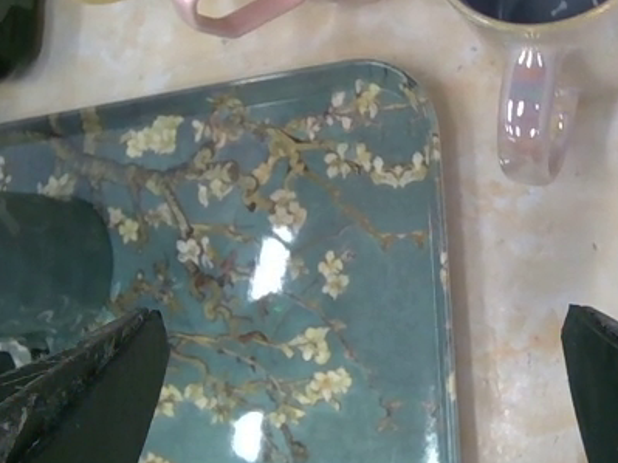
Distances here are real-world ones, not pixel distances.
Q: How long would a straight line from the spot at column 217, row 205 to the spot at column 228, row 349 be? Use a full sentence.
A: In the real scene, the spot at column 217, row 205 and the spot at column 228, row 349 are separated by 3.3 inches, point to point.
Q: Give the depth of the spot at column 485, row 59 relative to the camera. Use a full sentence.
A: The spot at column 485, row 59 lies at roughly 13.1 inches from the camera.
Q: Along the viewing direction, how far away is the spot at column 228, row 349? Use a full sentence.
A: The distance from the camera to the spot at column 228, row 349 is 15.3 inches.
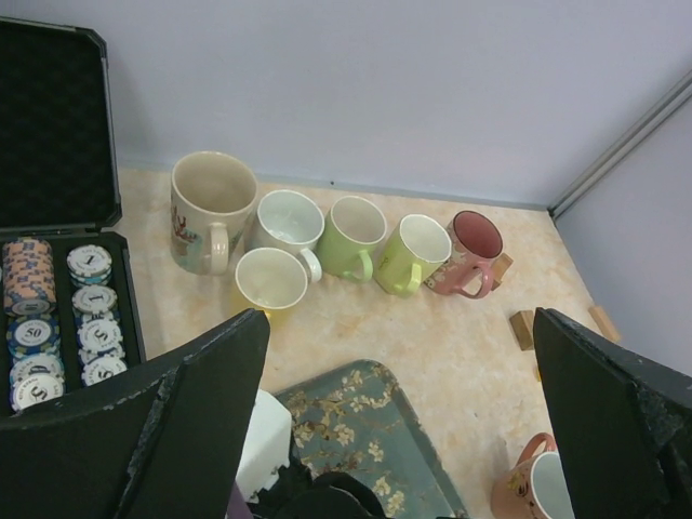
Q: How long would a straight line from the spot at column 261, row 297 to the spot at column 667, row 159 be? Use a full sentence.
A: In the real scene, the spot at column 261, row 297 and the spot at column 667, row 159 are separated by 30.7 inches, point to point.
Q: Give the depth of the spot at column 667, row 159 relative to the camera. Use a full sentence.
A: The spot at column 667, row 159 lies at roughly 31.9 inches from the camera.
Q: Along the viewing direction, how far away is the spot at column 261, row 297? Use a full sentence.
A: The distance from the camera to the spot at column 261, row 297 is 22.4 inches.
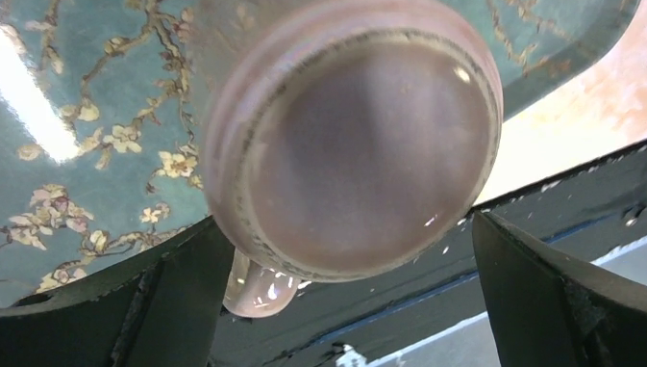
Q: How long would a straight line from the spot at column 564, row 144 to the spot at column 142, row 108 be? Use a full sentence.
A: In the real scene, the spot at column 564, row 144 and the spot at column 142, row 108 are separated by 11.2 inches, point to point.
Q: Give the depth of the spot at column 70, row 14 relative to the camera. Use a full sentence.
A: The spot at column 70, row 14 lies at roughly 6.6 inches from the camera.
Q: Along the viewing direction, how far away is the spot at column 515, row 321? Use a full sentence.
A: The distance from the camera to the spot at column 515, row 321 is 4.2 inches.
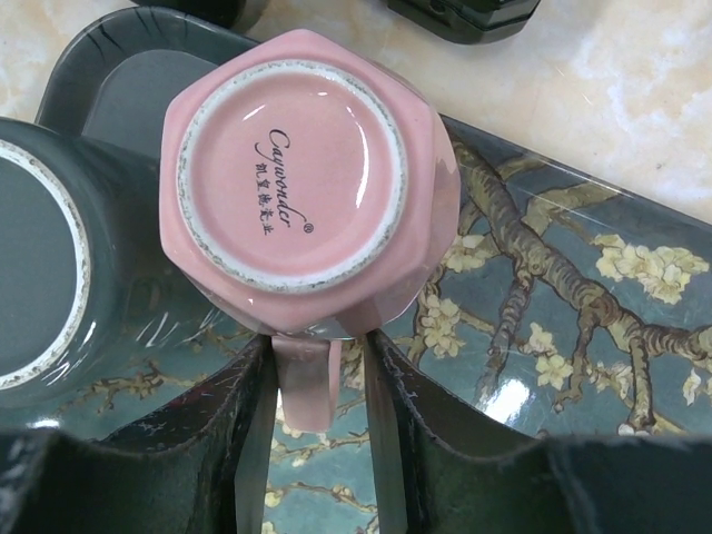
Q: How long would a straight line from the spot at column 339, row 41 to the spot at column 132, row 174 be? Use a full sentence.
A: In the real scene, the spot at column 339, row 41 and the spot at column 132, row 174 are separated by 4.3 inches, point to point.
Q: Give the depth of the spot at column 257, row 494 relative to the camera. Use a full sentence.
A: The spot at column 257, row 494 lies at roughly 3.9 inches from the camera.
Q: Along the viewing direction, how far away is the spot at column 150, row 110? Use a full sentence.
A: The distance from the camera to the spot at column 150, row 110 is 8.2 inches.
